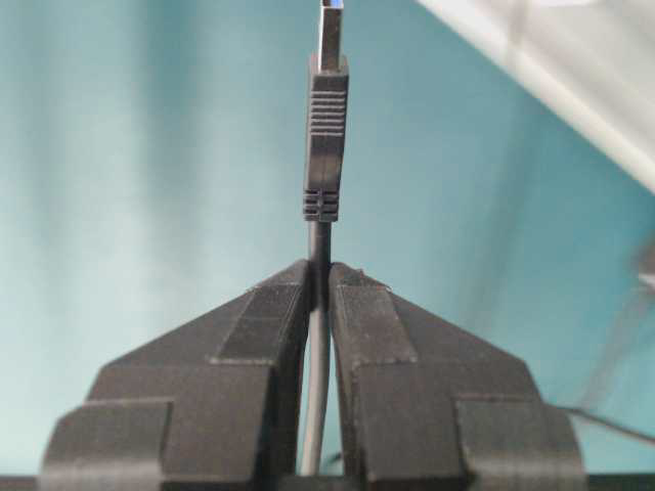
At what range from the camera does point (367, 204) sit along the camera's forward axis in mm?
369

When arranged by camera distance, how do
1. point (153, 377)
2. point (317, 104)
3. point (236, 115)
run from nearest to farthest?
1. point (153, 377)
2. point (317, 104)
3. point (236, 115)

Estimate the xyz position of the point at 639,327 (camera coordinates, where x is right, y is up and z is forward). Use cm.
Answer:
(18.6, -4.3, 39.3)

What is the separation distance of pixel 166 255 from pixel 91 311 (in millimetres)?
69

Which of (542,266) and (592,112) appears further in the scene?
(542,266)

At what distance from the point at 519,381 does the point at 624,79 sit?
257mm

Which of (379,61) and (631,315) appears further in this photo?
(631,315)

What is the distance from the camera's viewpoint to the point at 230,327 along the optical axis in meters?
0.110

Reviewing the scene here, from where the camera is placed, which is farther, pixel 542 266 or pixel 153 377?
pixel 542 266

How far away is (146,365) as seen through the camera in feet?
0.307

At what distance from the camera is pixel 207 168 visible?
0.368 meters

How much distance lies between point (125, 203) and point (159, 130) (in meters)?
0.051

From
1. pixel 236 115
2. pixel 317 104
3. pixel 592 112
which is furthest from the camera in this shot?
pixel 236 115

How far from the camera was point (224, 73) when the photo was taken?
34.1cm

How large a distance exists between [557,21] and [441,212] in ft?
0.382

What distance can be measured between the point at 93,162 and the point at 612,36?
0.890 ft

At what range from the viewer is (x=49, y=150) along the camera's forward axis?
37.2 centimetres

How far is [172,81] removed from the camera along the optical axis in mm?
346

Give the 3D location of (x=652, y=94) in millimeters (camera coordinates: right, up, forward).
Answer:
(149, 73, 301)

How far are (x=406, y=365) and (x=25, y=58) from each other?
326mm

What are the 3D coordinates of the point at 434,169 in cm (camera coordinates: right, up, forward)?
(5.9, 4.6, 35.6)

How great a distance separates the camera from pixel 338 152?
0.458ft

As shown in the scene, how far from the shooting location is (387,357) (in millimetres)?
98
